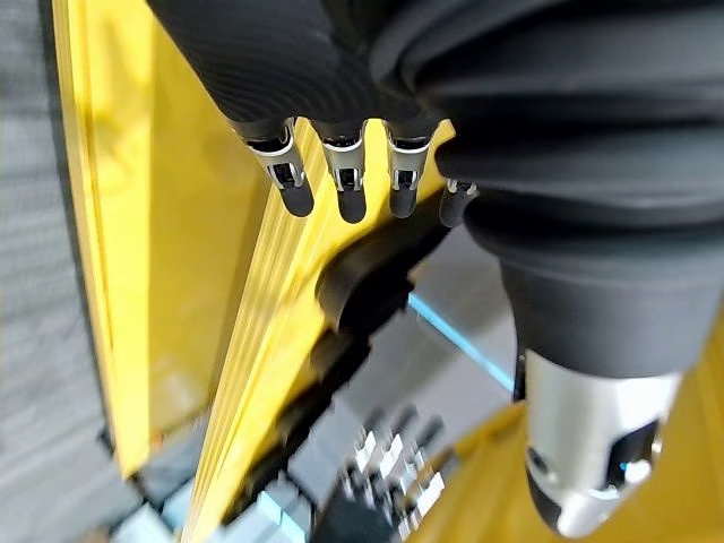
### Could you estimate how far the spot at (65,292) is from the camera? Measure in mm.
Close to 834 mm.

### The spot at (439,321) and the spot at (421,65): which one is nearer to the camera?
It looks like the spot at (421,65) is nearer.

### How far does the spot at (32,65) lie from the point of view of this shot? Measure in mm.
Looks like 529 mm.

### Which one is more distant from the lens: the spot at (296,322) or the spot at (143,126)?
The spot at (143,126) is the more distant one.

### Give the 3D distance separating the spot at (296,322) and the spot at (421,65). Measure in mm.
Roughly 348 mm in a straight line.

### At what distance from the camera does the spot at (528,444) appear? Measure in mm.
The spot at (528,444) sits about 93 mm away.

